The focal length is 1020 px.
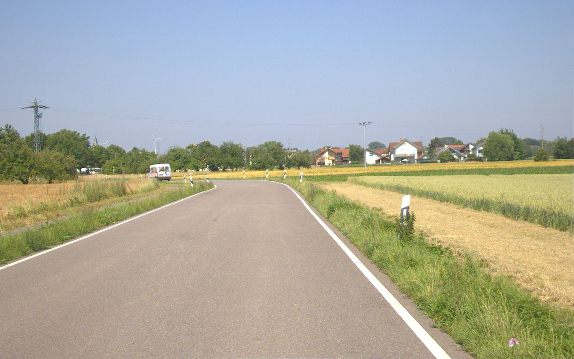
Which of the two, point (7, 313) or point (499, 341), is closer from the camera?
point (499, 341)

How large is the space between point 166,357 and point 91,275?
6713mm

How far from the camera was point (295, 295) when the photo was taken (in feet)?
39.0

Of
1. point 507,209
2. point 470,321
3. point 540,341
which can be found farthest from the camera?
point 507,209

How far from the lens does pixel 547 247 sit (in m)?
22.2

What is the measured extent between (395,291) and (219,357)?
4.67 meters

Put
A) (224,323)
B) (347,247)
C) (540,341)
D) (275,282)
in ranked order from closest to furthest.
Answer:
(540,341), (224,323), (275,282), (347,247)

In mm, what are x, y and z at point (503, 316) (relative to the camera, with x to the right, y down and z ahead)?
(1818, 1168, 8538)

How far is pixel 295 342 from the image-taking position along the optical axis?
8.72 metres

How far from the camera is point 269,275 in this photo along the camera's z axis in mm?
13926

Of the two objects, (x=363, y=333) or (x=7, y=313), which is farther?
(x=7, y=313)

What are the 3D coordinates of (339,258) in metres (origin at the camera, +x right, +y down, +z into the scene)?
(0.87, 1.31, 16.32)

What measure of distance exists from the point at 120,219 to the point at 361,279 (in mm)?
16530

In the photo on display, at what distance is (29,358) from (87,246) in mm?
12415

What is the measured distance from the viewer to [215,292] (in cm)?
1212

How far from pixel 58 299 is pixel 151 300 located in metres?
1.22

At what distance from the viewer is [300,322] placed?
9.82m

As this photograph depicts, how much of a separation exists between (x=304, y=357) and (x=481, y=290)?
124 inches

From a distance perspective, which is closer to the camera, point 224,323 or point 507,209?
point 224,323

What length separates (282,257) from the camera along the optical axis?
54.6ft

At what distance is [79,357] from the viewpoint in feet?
26.5

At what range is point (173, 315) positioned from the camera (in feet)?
33.7

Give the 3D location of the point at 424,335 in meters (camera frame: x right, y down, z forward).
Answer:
(1.24, 1.41, 9.16)
